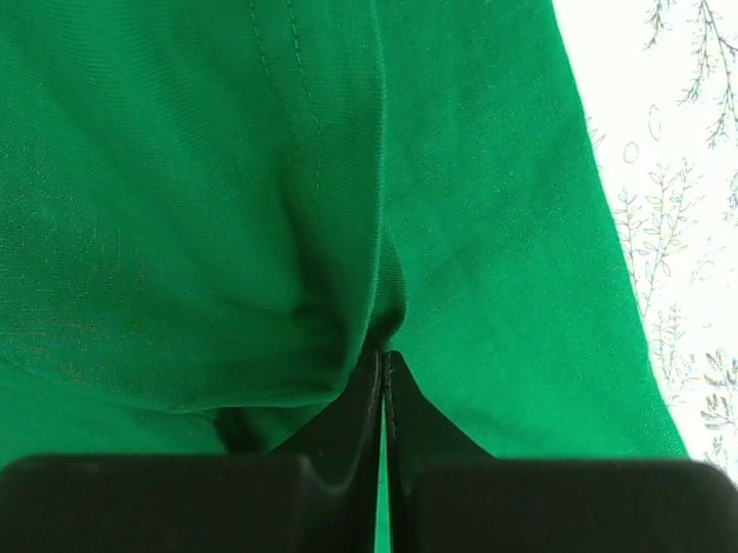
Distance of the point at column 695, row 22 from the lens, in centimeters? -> 15.5
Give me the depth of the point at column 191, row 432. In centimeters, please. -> 13.9
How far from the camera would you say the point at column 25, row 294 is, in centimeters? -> 11.7
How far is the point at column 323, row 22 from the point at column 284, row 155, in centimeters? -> 2.9
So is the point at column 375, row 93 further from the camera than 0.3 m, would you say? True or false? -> false
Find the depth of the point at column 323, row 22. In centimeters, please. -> 11.5
